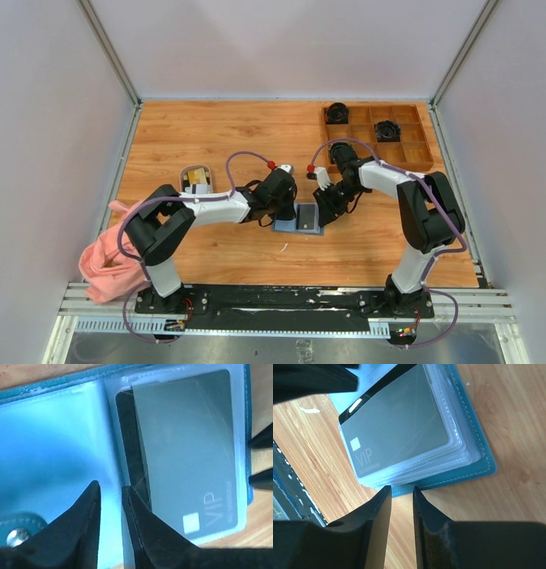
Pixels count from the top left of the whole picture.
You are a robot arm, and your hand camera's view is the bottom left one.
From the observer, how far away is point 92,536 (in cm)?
10.1

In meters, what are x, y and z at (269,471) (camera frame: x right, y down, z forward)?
(0.067, 0.002, 0.172)

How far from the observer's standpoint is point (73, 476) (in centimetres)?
15.0

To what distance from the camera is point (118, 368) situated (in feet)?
0.50

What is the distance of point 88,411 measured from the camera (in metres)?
0.14

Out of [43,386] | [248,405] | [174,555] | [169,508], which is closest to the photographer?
[174,555]

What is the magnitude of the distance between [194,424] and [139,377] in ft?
0.12

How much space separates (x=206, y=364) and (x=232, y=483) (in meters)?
0.06

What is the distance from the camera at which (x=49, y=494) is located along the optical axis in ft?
0.48

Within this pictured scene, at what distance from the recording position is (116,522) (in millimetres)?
167

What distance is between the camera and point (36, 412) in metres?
0.14

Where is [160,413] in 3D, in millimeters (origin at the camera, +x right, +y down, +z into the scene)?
(10, -24, 148)

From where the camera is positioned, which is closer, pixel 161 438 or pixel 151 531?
pixel 151 531

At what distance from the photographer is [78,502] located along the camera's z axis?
0.12m

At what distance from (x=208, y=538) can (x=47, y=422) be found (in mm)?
104

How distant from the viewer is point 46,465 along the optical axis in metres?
0.14

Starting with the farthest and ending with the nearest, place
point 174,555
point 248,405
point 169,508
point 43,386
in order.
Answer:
1. point 248,405
2. point 169,508
3. point 43,386
4. point 174,555

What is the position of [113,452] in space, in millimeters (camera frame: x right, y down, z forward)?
(-11, -7, 155)

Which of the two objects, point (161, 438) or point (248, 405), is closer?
point (161, 438)

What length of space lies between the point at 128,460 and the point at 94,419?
24 millimetres

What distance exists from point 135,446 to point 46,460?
0.131ft

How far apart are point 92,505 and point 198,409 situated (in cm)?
7.1

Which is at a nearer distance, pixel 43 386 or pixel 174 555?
pixel 174 555
